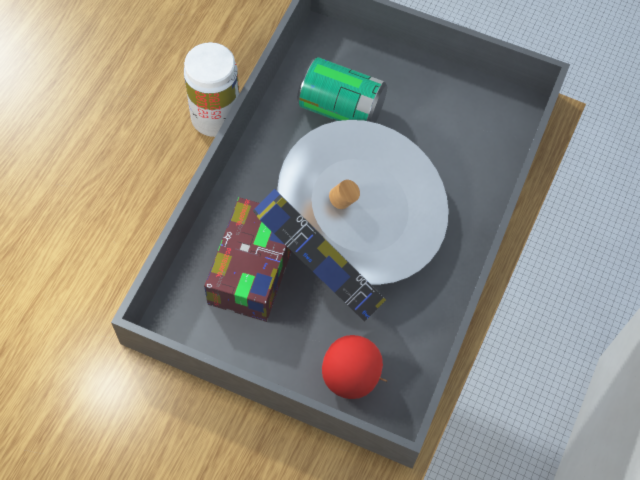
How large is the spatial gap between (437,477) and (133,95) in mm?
1030

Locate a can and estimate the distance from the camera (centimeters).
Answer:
(340, 92), 138.4 centimeters

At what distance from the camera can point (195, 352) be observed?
47.56 inches

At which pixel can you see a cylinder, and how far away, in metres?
(344,194), 1.309 metres

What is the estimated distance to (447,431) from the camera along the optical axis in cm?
207.8

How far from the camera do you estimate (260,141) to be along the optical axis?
1426 mm

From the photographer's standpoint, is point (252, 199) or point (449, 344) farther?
point (252, 199)

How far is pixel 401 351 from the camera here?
1.292 m

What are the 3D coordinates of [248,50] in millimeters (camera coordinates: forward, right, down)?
(1500, -106, -282)

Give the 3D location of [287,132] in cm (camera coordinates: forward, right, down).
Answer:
(143.4, -4.6, -15.3)

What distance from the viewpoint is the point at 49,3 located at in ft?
5.014

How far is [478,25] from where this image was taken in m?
2.546

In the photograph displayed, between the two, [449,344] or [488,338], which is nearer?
[449,344]

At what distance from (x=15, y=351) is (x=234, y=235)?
0.314 metres

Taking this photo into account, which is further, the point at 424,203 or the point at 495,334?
the point at 495,334

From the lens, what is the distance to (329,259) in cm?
121.6

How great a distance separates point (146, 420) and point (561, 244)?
1298 millimetres

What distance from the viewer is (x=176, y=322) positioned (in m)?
1.301

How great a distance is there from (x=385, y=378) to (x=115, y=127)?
20.70 inches
